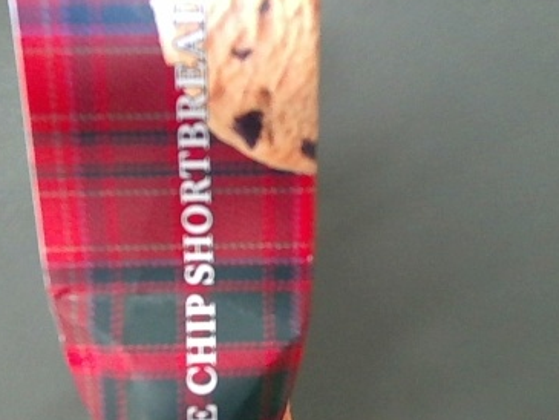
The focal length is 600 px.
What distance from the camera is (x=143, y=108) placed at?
76 millimetres

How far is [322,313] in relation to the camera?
24.4 cm

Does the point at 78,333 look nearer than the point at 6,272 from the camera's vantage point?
Yes

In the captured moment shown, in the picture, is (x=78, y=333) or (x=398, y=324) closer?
(x=78, y=333)

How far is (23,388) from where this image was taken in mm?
243

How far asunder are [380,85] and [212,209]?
0.531 feet

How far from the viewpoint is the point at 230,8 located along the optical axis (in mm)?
75

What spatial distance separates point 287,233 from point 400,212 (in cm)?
16.3

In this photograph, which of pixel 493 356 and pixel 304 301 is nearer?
pixel 304 301

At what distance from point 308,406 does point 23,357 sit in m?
0.122

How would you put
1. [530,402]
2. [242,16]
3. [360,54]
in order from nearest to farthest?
[242,16] → [360,54] → [530,402]

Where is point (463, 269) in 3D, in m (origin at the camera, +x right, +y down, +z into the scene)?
(0.074, 0.024, 0.242)

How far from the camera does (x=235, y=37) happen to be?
75 mm

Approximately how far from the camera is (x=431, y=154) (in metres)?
0.232

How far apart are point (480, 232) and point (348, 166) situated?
0.196ft

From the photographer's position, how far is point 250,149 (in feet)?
0.255

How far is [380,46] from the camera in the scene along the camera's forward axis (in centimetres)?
22.5

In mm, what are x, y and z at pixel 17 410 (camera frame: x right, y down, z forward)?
(-111, 85, 244)

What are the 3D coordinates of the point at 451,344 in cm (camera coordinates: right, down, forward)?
(7.2, 5.6, 24.9)

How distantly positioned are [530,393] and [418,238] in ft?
0.286

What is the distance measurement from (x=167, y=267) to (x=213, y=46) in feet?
0.096

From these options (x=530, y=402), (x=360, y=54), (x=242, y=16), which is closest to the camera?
(x=242, y=16)

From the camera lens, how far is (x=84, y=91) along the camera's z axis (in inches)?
2.99
